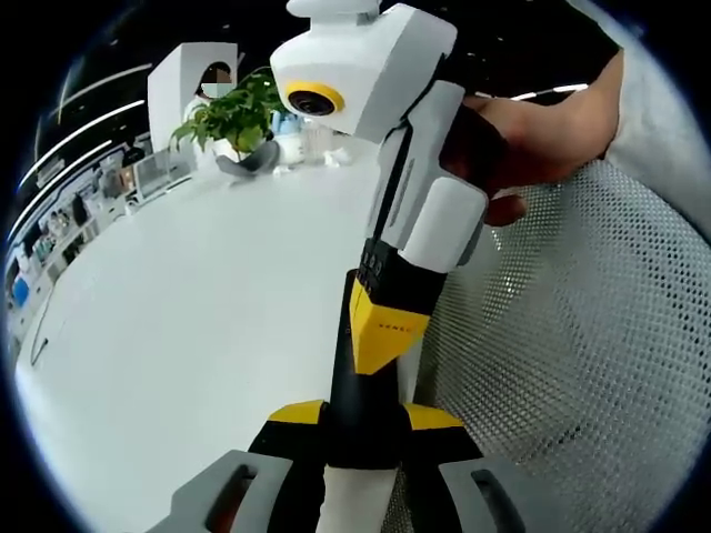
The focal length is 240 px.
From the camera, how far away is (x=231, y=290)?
0.20 m

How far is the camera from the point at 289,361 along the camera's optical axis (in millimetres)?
145

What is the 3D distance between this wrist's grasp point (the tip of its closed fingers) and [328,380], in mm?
26

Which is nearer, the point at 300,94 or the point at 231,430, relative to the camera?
the point at 300,94

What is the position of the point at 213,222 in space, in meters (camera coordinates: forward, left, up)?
(0.310, 0.248, 0.101)

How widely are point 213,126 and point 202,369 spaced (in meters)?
0.62

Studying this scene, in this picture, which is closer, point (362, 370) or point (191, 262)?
point (362, 370)

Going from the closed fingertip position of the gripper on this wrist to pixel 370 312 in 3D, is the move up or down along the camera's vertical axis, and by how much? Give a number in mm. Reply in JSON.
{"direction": "up", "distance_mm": 41}

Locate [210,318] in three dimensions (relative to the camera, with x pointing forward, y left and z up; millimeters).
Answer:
(168, 135, -28)

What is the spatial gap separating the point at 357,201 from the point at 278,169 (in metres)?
0.29

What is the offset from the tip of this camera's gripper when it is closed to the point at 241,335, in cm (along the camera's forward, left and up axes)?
(3.4, 9.3, 1.2)

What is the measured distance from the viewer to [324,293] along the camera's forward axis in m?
0.19

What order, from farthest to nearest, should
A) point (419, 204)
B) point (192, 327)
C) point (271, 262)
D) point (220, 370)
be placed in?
point (271, 262) → point (192, 327) → point (220, 370) → point (419, 204)

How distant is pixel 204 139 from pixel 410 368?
28.13 inches

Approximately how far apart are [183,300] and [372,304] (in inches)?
8.34

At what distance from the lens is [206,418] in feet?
0.35

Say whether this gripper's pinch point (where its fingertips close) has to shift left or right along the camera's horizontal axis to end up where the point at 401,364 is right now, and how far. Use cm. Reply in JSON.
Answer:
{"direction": "right", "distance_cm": 2.4}

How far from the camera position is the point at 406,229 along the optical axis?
69 mm

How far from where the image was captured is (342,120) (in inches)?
3.62

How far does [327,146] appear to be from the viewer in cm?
51.5

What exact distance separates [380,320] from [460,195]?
0.05 m

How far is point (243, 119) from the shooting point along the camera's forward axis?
431 millimetres

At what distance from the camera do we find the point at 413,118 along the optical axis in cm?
7.1

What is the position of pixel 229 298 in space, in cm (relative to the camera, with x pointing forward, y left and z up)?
(18.7, 12.6, -1.1)

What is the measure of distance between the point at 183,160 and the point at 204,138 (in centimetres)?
188.5

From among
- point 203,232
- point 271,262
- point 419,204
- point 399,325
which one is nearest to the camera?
point 419,204

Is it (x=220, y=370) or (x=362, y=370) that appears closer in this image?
(x=362, y=370)
